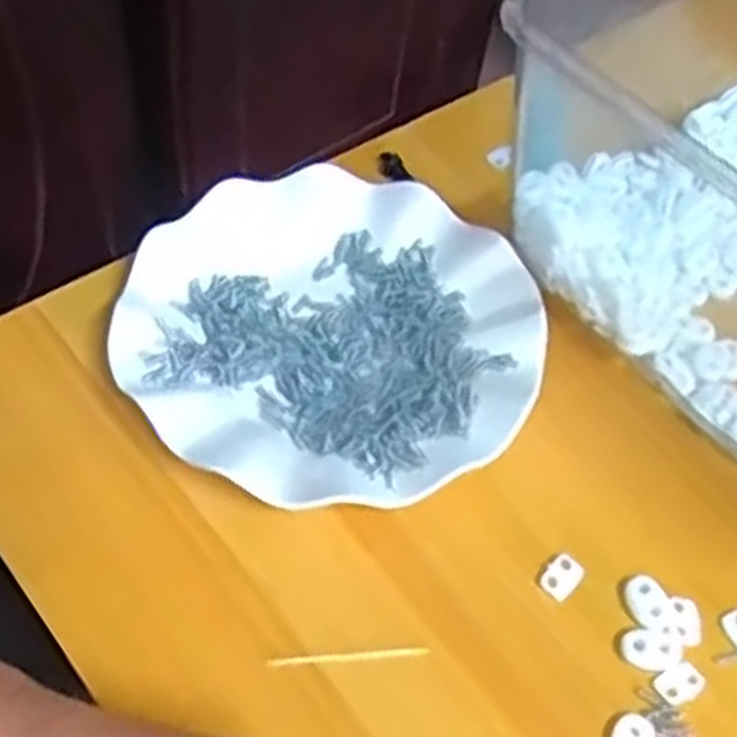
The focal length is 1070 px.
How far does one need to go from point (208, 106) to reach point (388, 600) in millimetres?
589

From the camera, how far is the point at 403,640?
41.0 cm

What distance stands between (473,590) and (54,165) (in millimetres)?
660

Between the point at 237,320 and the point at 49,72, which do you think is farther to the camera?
the point at 49,72

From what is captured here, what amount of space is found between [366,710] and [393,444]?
0.110m

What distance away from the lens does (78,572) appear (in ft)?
1.365

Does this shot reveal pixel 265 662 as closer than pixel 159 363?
Yes

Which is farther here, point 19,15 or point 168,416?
point 19,15

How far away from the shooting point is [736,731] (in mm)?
402

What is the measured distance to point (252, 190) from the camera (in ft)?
1.707

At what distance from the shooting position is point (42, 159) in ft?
3.052

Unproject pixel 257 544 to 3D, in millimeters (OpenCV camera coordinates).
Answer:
(-44, 69, 419)

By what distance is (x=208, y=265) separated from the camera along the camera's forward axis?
19.74 inches

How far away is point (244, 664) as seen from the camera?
15.68 inches

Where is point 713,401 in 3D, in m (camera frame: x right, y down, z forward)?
(0.153, 0.015, 0.487)

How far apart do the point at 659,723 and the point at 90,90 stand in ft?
2.339

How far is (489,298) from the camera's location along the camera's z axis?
1.642 feet

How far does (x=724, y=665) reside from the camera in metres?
0.419

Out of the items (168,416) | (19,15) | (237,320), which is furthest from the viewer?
(19,15)

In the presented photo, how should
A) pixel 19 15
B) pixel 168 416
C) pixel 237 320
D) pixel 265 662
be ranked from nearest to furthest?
pixel 265 662 → pixel 168 416 → pixel 237 320 → pixel 19 15

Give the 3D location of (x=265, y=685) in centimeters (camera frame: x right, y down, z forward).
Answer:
(-3.9, 11.9, 39.7)

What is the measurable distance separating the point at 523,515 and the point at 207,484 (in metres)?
0.131

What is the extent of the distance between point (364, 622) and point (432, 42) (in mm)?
721
